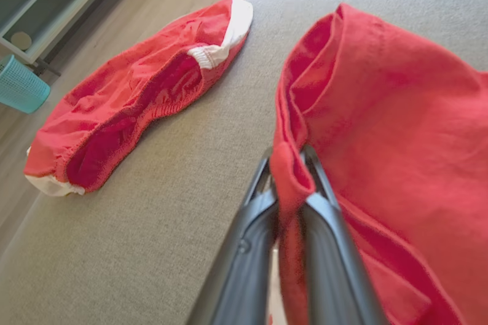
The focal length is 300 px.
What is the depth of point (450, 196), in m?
0.125
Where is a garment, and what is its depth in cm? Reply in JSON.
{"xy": [149, 83], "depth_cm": 28.6}
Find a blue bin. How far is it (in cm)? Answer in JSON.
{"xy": [11, 84], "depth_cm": 150.3}
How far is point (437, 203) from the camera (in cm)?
12.5
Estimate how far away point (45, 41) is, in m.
1.659
